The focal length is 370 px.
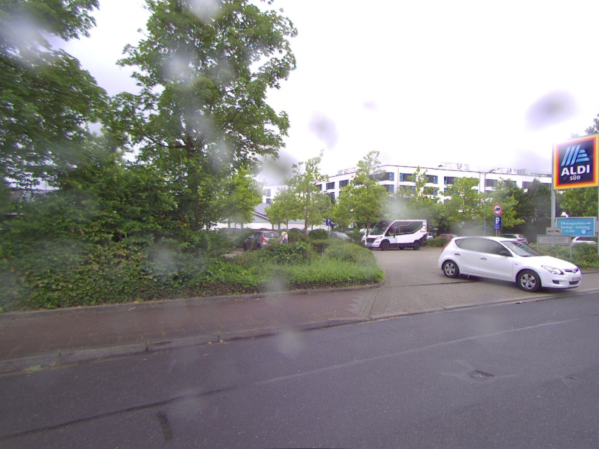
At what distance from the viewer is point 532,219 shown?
57.3 meters

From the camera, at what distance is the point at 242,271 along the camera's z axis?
866 centimetres

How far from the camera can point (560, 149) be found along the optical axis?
18.7m

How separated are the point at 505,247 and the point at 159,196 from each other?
9.99 m

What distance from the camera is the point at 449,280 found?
1126 cm

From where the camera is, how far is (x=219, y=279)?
26.7 feet

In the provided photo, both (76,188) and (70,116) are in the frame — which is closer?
(76,188)

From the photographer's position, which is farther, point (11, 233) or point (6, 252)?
point (11, 233)

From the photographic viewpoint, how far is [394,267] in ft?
44.7

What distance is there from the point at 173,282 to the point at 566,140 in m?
20.3

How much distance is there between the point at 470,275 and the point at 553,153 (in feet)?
37.0

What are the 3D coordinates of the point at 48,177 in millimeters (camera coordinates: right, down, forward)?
(-5263, -947, 7908)

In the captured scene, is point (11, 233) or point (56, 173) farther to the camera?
point (56, 173)

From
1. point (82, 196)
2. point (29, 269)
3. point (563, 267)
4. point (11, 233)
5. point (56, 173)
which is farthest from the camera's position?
point (563, 267)

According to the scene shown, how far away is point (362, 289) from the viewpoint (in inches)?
376

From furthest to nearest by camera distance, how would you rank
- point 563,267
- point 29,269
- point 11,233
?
point 563,267, point 11,233, point 29,269

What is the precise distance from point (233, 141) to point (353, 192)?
25.4 meters

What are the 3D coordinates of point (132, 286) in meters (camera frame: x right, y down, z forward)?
(-3.26, 1.16, 7.29)

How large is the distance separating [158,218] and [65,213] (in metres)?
1.69

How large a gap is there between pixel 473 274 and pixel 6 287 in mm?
12780

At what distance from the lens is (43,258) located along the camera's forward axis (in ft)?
21.8

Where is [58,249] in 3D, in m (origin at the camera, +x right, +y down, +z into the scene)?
(-4.32, 0.44, 6.74)

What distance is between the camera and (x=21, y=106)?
21.3 ft
